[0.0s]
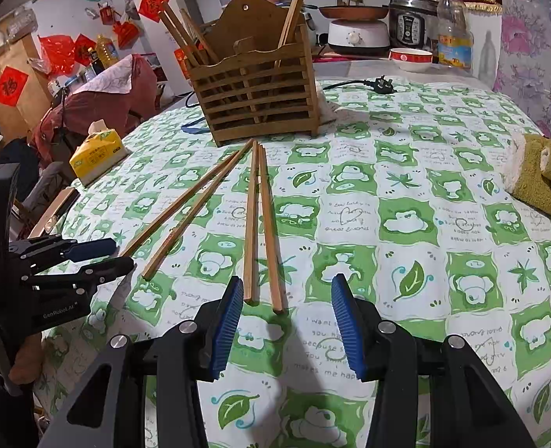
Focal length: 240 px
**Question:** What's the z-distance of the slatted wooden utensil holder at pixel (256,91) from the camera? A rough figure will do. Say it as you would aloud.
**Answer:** Twenty-five centimetres

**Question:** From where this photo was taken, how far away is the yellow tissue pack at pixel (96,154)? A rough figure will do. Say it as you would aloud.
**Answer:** Thirty-six centimetres

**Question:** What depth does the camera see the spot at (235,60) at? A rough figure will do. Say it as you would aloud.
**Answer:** Twenty-two centimetres

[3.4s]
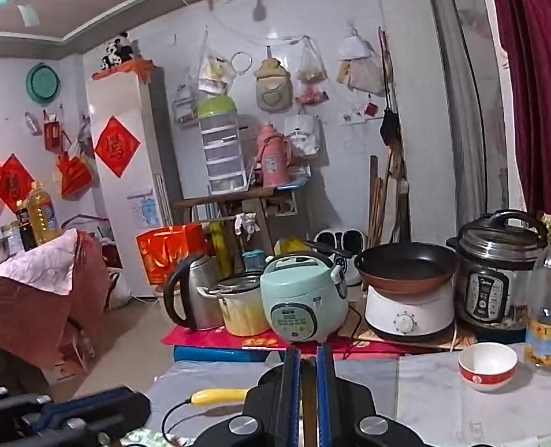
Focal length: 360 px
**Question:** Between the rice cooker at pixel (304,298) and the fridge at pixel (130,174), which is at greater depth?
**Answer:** The fridge

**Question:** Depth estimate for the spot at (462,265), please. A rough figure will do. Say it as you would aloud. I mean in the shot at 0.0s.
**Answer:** Twelve centimetres

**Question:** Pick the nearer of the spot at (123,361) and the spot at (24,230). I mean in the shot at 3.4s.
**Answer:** The spot at (24,230)

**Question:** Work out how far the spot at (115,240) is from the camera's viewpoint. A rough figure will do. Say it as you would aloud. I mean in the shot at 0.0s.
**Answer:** Twenty-two centimetres

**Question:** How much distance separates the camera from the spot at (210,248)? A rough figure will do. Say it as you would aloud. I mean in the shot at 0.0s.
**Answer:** Nineteen centimetres

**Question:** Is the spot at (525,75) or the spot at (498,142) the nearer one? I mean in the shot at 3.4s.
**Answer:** The spot at (525,75)

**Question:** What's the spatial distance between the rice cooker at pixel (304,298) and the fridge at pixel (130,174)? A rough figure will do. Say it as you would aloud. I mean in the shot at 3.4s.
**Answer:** One hundred ninety-six centimetres

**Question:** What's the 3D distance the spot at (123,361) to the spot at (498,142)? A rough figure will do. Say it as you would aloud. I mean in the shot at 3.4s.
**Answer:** Two hundred sixty-one centimetres

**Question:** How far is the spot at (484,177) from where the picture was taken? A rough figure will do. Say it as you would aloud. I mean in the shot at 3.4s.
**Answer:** One hundred ninety-five centimetres

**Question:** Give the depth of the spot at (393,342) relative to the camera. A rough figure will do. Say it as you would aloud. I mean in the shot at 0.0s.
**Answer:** Six centimetres

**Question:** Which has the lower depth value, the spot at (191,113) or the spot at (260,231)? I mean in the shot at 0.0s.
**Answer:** The spot at (260,231)

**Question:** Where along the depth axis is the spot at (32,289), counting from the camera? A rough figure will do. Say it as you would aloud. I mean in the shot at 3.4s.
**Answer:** One hundred thirty-six centimetres

